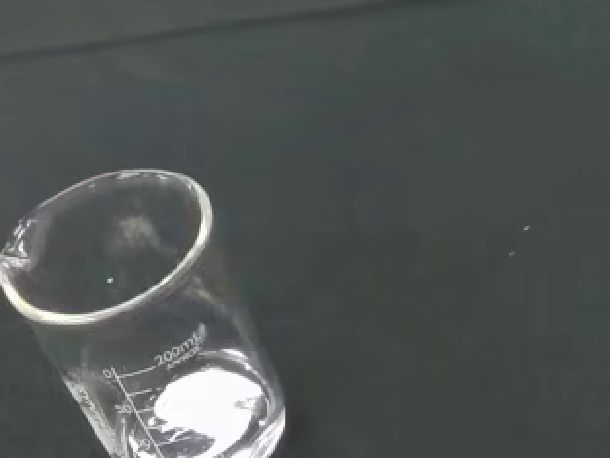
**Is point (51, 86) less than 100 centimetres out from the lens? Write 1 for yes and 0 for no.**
1

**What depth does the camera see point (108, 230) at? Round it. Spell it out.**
Forty centimetres.

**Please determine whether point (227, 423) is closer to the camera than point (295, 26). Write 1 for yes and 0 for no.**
1

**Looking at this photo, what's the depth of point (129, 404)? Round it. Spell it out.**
Thirty-seven centimetres.

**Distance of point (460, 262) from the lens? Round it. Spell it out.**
Forty-six centimetres.

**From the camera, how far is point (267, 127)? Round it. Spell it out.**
Fifty-six centimetres.

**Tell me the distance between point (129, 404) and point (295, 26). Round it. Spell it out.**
Twenty-nine centimetres.

